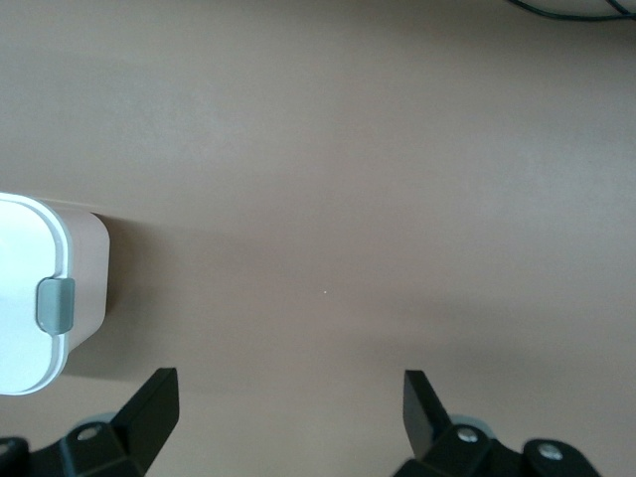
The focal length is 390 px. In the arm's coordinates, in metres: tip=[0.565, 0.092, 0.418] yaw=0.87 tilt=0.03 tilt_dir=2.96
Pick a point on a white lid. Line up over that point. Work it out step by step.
White lid: at (36, 287)
Where the gripper would land: (315, 255)
Gap right in the image: about -0.312 m
Gap up in the image: about -0.012 m
Image right, in the arm's axes = (cos(yaw), sin(yaw)) = (cos(0.87), sin(0.87)) = (0.645, 0.764)
Image up, in the arm's axes = (-sin(yaw), cos(yaw)) = (-0.764, 0.645)
Move = gap right * image right + gap up * image up = -0.312 * (0.645, 0.764) + (-0.012) * (-0.764, 0.645) = (-0.192, -0.246) m
New position = tip + move = (0.565, 0.092) + (-0.192, -0.246) = (0.373, -0.154) m
Length of the move = sqrt((-0.192)^2 + (-0.246)^2) = 0.312 m
Already lined up (within 0.02 m)? 0.312 >= 0.02, so no
